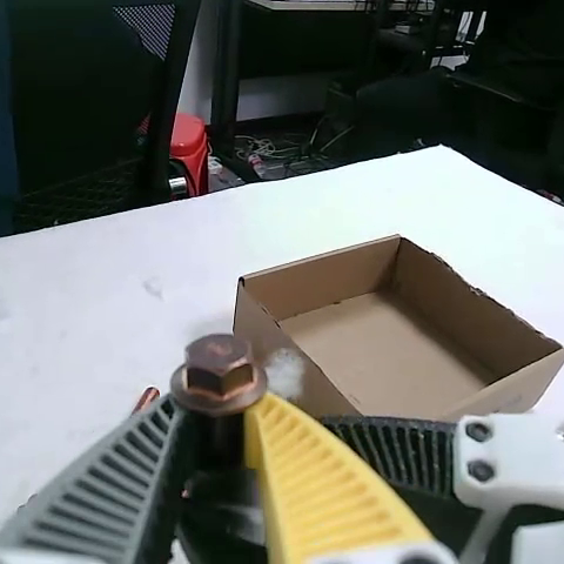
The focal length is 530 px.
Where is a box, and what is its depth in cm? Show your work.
Position in the image: (394, 337)
Edges: (234, 323), (537, 331)
Span in the image = √((537 - 234)² + (331 - 323)²) = 303 px
Physical span ≈ 19.2 cm
Distance from the camera = focal length × physical span / span in the image = 530 × 19.2 / 303 = 33.6 cm
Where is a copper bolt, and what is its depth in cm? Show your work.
Position in the image: (219, 381)
Edges: (175, 397), (251, 359)
Span in the image = √((251 - 175)² + (397 - 359)²) = 85 px
Physical span ≈ 1.8 cm
Distance from the camera = focal length × physical span / span in the image = 530 × 1.8 / 85 = 11.2 cm
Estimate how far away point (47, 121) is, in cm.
56.2
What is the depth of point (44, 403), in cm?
30.7
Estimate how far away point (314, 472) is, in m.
0.093
